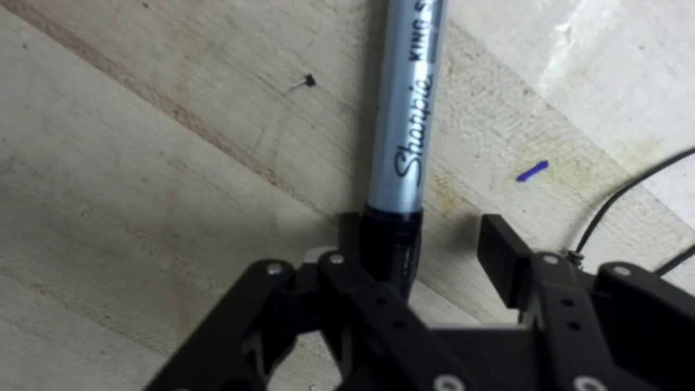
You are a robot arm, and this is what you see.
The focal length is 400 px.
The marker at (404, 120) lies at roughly 5.4 in from the camera.
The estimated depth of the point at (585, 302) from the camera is 3.8 in.
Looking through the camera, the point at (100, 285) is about 6.5 in away.
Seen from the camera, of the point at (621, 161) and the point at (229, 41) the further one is the point at (621, 161).
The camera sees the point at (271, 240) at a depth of 6.6 in.
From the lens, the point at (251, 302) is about 4.0 in away.
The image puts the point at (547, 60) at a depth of 6.2 in.
